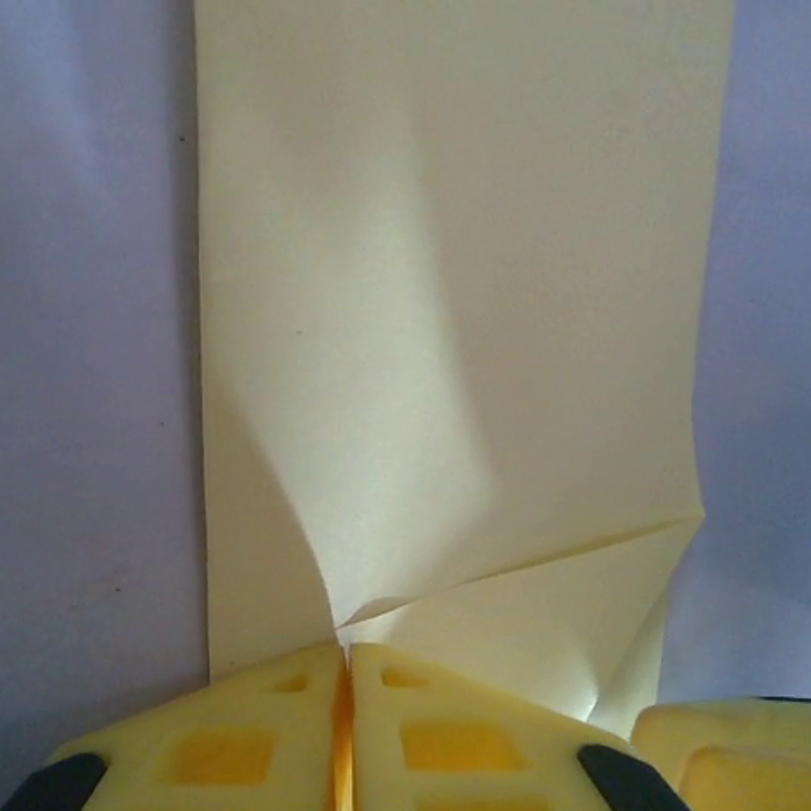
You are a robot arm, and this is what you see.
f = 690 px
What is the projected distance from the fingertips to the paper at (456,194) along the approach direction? 0.024 meters
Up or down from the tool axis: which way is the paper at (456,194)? up
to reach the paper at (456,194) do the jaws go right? yep
